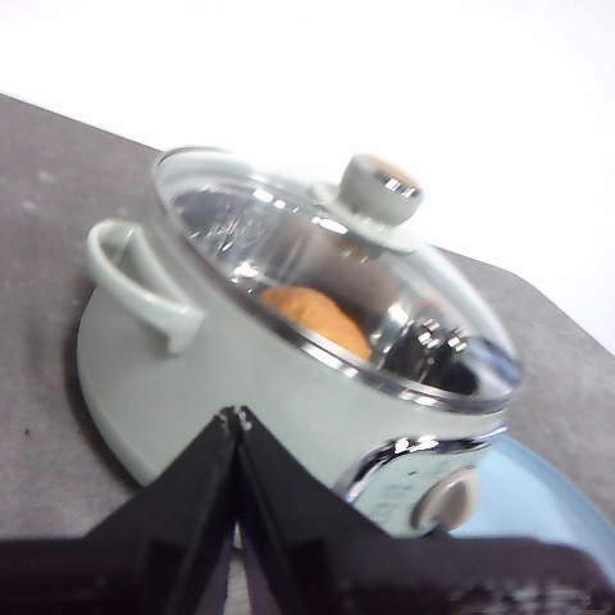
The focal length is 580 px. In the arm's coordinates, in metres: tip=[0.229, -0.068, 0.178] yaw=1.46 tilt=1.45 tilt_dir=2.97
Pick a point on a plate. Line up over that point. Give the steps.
Plate: at (528, 500)
Spot straight below the gripper: below the picture
Error right in the picture ≈ 0.336 m
Error up in the picture ≈ 0.241 m
Picture right, in the arm's axes = (cos(yaw), sin(yaw)) = (cos(1.46), sin(1.46)) = (0.111, 0.994)
Picture up, in the arm's axes = (-sin(yaw), cos(yaw)) = (-0.994, 0.111)
Move = error right × picture right + error up × picture up = 0.336 × (0.111, 0.994) + 0.241 × (-0.994, 0.111) = (-0.202, 0.361) m
Target = tip + move = (0.229, -0.068) + (-0.202, 0.361) = (0.027, 0.293) m
Distance to move = √((-0.202)² + 0.361²) = 0.414 m
Already lined up (within 0.02 m)? 0.414 ≥ 0.02, so no
